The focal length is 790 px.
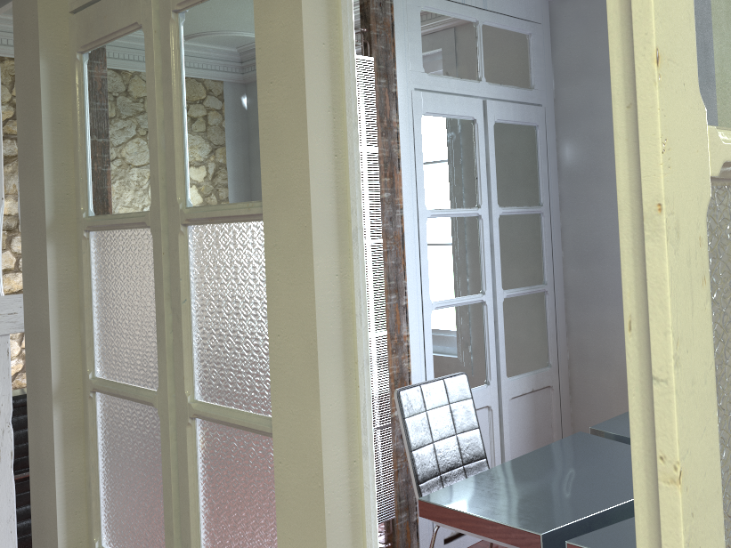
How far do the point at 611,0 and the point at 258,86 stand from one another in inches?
39.3

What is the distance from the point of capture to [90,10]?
2.04m

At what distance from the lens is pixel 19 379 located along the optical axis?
5334 millimetres

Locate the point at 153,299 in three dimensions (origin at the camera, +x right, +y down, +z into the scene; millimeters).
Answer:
(-507, 59, 1920)

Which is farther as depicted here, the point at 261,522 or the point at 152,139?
the point at 152,139

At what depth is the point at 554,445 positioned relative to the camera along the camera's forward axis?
3.13 meters

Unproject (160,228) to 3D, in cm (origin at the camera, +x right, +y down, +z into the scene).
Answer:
(-48, -11, 185)

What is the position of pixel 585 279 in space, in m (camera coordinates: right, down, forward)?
(1.22, 0.03, 4.34)

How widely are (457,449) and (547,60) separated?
2.29 m

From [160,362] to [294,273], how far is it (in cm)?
67

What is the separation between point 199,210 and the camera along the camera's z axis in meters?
1.73

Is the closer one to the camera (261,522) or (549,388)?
(261,522)

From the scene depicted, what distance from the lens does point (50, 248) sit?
2.13 meters

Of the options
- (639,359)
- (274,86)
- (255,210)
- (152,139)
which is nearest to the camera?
(639,359)

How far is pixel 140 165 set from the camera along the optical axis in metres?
1.93

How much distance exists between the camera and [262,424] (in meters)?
1.61

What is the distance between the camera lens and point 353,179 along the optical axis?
137 centimetres

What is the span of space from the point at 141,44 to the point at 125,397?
879mm

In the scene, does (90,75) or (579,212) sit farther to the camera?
(579,212)

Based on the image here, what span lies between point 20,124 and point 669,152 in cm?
213

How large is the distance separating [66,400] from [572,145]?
3082 mm

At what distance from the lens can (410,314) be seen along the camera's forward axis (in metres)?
3.58

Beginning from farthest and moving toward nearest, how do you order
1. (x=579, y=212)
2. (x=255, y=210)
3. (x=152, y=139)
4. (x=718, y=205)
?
(x=579, y=212) > (x=152, y=139) > (x=255, y=210) > (x=718, y=205)
